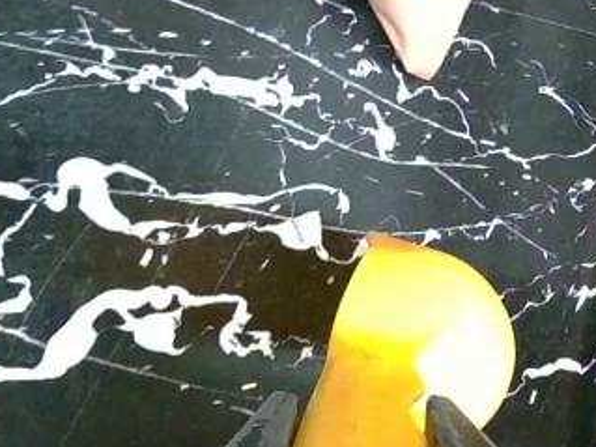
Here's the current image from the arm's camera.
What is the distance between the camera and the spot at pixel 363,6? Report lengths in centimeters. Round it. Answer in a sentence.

Seen from the camera, the spot at pixel 363,6 lies at a depth of 27 centimeters.

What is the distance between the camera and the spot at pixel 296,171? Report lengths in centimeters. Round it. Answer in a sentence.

Seen from the camera, the spot at pixel 296,171 lies at a depth of 26 centimeters.

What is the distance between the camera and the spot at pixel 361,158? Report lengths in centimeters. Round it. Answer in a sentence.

Seen from the camera, the spot at pixel 361,158 lies at a depth of 28 centimeters.

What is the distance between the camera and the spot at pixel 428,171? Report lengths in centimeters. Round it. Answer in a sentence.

Seen from the camera, the spot at pixel 428,171 lies at a depth of 29 centimeters.

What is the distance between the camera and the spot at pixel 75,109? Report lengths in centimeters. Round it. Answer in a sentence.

Seen from the camera, the spot at pixel 75,109 lies at a depth of 22 centimeters.

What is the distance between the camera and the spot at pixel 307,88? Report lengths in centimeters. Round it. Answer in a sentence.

Seen from the camera, the spot at pixel 307,88 lies at a depth of 26 centimeters.

